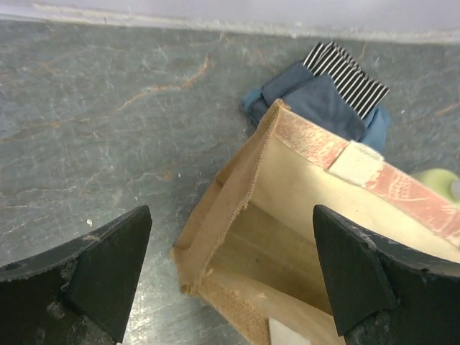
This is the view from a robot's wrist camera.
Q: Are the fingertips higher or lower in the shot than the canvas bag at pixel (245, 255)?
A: Higher
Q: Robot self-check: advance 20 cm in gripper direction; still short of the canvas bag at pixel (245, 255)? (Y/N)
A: N
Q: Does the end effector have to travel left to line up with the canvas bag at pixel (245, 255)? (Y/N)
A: N
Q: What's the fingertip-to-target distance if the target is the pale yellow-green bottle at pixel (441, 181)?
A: Approximately 37.9 cm
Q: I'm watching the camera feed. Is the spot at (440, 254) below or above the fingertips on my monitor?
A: Below
